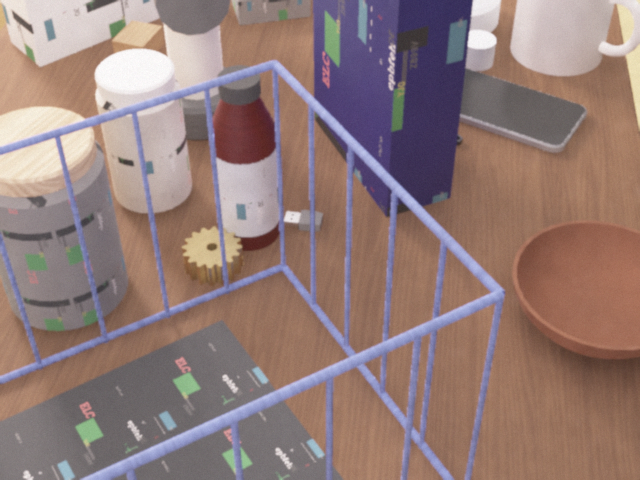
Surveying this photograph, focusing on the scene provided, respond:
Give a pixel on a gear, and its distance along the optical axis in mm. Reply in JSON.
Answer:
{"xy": [209, 256], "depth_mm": 725}

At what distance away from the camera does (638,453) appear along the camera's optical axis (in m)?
0.619

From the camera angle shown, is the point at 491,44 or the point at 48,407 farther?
the point at 491,44

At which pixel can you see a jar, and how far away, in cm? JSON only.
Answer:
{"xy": [53, 226], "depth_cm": 62.4}

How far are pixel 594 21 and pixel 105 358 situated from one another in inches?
21.28

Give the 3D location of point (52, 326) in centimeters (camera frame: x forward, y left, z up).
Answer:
(68.6, 19.0, -6.1)

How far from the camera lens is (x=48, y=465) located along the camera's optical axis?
22.81 inches

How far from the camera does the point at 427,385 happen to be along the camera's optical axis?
578mm

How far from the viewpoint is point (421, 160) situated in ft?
2.484

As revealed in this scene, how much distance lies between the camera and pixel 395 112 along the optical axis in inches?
28.07

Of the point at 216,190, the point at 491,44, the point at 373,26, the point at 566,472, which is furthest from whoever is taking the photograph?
the point at 491,44

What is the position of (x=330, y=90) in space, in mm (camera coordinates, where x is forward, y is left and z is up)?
(820, -9, 127)

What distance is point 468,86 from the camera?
0.905 metres

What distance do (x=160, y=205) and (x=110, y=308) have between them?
0.112 meters

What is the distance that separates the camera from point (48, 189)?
608mm

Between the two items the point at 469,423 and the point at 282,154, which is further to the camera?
the point at 282,154

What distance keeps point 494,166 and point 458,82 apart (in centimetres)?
13.3

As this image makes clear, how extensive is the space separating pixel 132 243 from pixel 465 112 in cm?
32.3

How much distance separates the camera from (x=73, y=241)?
0.640 meters
